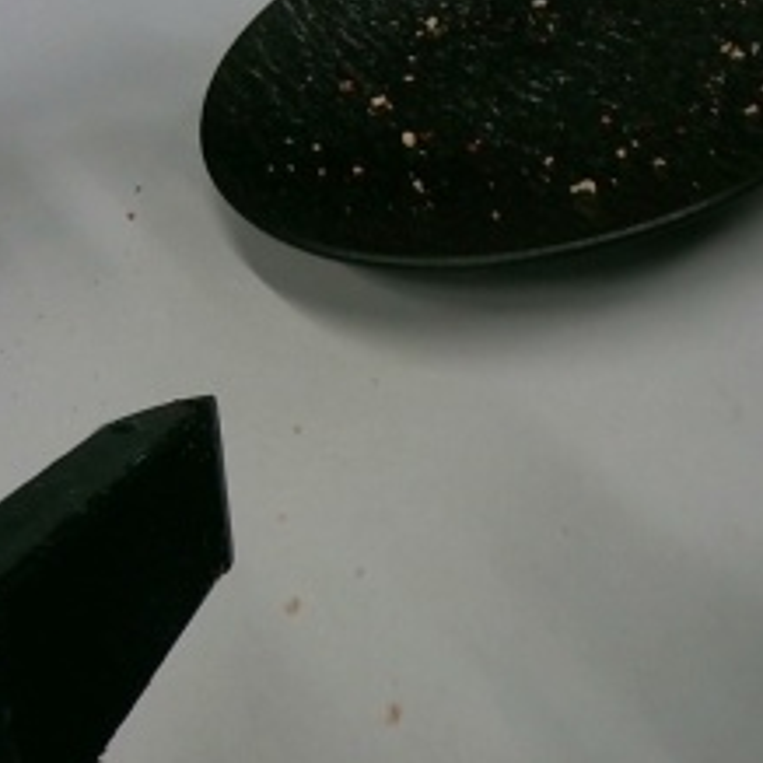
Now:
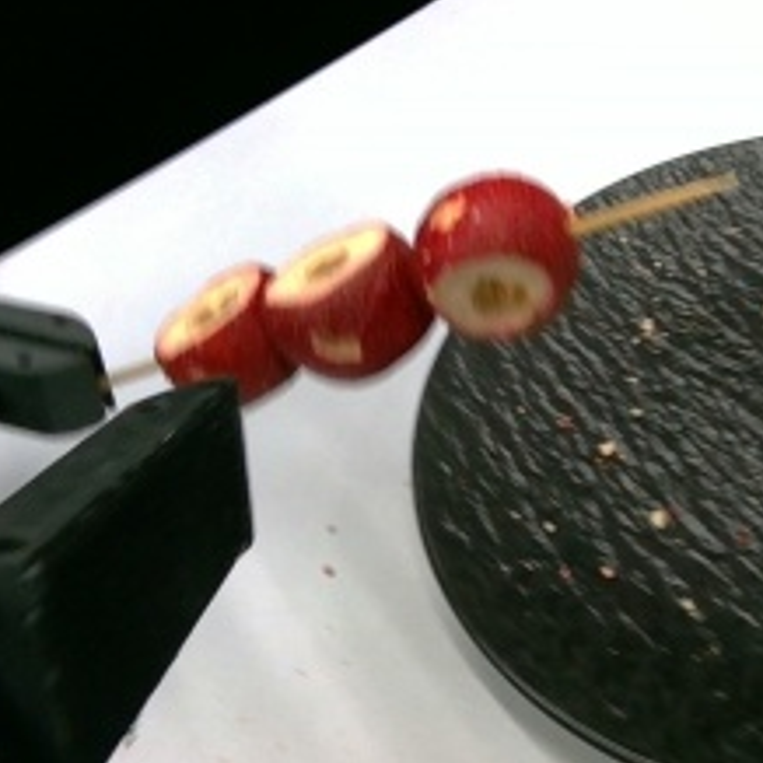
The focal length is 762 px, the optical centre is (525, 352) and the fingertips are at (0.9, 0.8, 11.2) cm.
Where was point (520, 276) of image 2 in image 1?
out of view
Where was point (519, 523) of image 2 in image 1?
[291, 145]
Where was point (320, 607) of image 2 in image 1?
[119, 240]
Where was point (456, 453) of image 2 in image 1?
[244, 101]
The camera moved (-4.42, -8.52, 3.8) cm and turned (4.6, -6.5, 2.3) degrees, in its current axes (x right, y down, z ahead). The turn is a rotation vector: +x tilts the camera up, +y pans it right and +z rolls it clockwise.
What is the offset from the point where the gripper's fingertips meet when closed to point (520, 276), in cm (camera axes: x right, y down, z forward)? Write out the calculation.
Same point in image 1: out of view, so can't triangulate
Estimated depth ~ 13.6 cm
Right of the camera = (x - centre x) * depth / focal length = (520 - 525) * 13.6 / 762 = -0.1 cm
Down from the camera = (y - centre y) * depth / focal length = (276 - 352) * 13.6 / 762 = -1.4 cm
From the fingertips = (right, down, depth) - fingertips = (-0.1, -1.4, 13.6) - (0.9, 0.8, 11.2) = (-1.0, -2.2, 2.4) cm
Between the fingers? no
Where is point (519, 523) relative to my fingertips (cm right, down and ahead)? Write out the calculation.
Same point in image 1: (291, 145)
Lens distortion: small
With the camera's turn undone = (291, 145) rotated by (-4.6, 6.5, -2.3) degrees = (380, 222)
Shift in y = 222 - 523 = -301 px
Pixels from centre = 222 - 352 = -130 px
Depth = (focal length * move down - pixels from centre * move ahead) / shift = (762 * (-8.52) - (-130) * 3.8) / (-301) = (-6492.24 - (-494)) / (-301) = -5998.24 / (-301) = 19.9 cm
Right of the camera = (x - centre x) * depth / focal length = (519 - 525) * 19.9 / 762 = -0.2 cm
Down from the camera = (y - centre y) * depth / focal length = (523 - 352) * 19.9 / 762 = 4.5 cm
From the fingertips = (right, down, depth) - fingertips = (-0.2, 4.5, 19.9) - (0.9, 0.8, 11.2) = (-1.1, 3.7, 8.7) cm
Between the fingers? no
